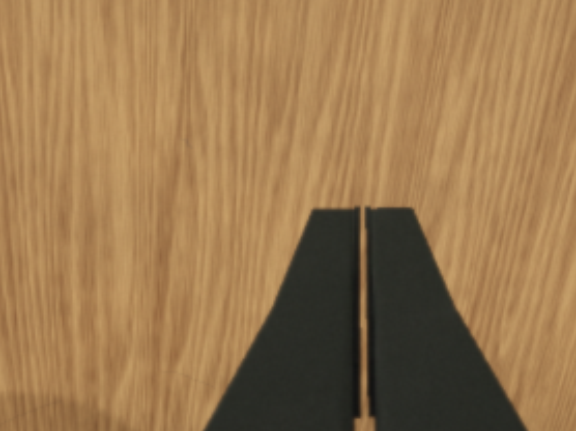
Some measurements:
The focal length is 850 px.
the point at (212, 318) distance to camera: 11.9 inches
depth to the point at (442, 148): 10.5 inches
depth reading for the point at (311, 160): 10.6 inches
